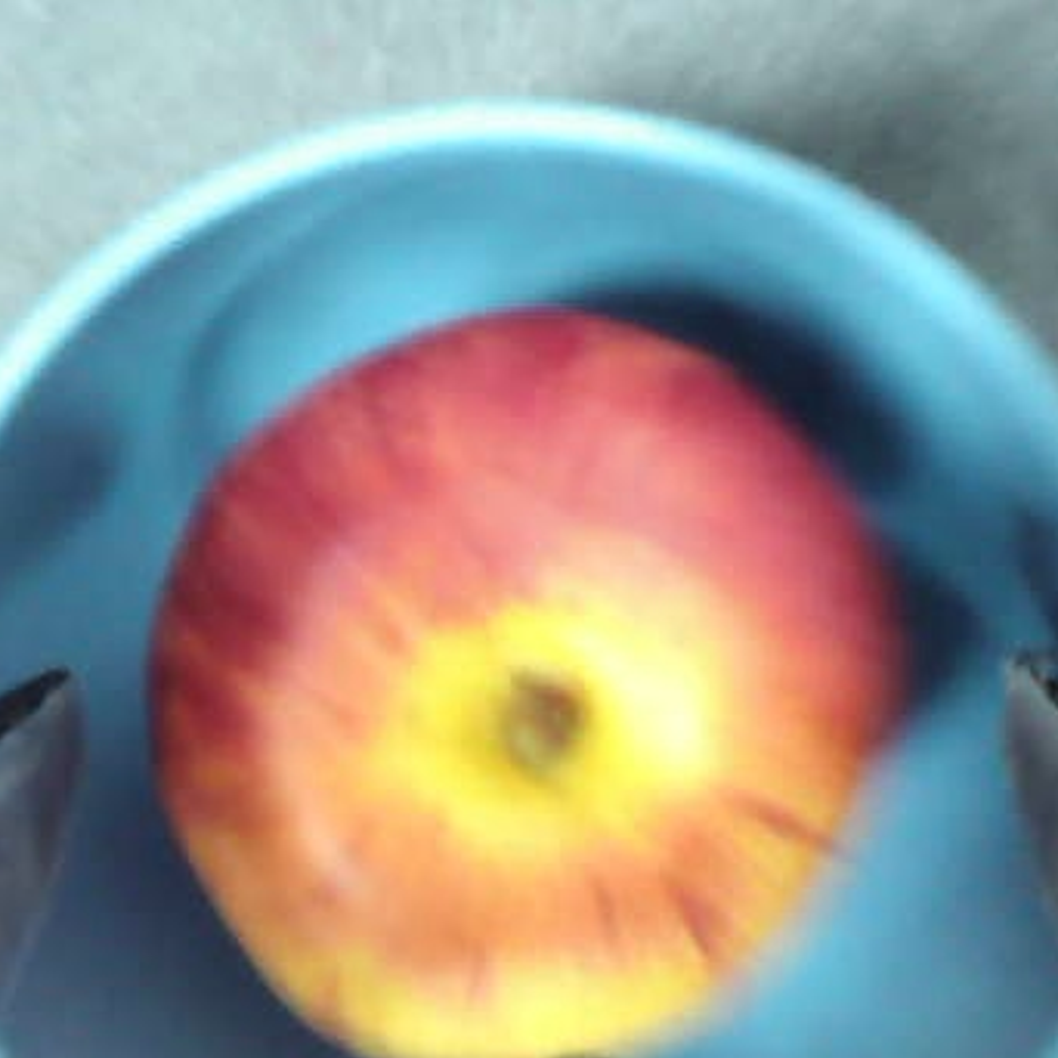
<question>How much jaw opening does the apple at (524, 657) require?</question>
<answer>6.5 cm</answer>
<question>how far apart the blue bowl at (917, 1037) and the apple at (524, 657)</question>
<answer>6.0 cm</answer>
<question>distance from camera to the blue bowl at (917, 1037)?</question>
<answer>14.1 cm</answer>
